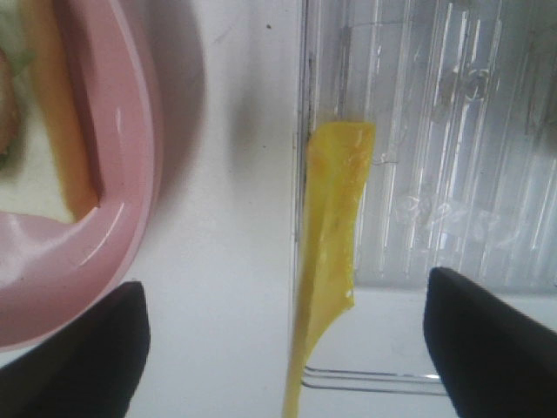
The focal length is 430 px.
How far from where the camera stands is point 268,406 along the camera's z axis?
241 millimetres

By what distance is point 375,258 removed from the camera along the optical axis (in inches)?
7.68

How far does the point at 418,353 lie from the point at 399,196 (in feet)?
0.30

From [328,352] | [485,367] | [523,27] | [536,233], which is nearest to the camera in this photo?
[485,367]

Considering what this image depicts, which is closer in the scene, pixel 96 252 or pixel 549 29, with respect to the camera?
pixel 549 29

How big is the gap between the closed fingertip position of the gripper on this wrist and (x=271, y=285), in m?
0.09

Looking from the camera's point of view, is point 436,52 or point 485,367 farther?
point 436,52

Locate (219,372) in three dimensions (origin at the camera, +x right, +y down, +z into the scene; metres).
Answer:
(-0.031, 0.096, 0.235)

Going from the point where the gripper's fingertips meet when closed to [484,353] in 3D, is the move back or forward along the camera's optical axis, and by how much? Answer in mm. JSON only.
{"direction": "back", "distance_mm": 30}

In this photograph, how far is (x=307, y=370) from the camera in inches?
9.12

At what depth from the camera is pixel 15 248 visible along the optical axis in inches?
8.06

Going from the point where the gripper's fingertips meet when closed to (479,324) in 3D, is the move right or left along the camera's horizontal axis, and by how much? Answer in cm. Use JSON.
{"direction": "right", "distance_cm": 4.2}

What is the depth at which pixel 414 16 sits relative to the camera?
16.2 cm

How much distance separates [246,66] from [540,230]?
0.14m

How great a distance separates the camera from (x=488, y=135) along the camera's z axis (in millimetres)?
178

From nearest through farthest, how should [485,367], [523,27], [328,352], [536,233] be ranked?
1. [485,367]
2. [523,27]
3. [536,233]
4. [328,352]

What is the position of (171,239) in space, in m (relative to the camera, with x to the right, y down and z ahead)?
(-0.051, 0.022, 0.208)

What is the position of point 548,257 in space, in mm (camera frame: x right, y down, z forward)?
(118, 28, 191)

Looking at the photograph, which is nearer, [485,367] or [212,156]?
[485,367]

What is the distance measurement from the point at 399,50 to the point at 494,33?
0.114 feet

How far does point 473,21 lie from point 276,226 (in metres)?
0.11

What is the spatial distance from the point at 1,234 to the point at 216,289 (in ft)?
0.34

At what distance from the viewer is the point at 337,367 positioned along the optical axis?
0.23 meters

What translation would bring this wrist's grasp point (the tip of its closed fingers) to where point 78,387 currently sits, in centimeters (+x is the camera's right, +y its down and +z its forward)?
(-3.8, 0.6, -3.7)

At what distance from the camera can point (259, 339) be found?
226 mm

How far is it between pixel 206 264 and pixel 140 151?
6.7cm

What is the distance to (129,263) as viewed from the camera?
0.17 meters
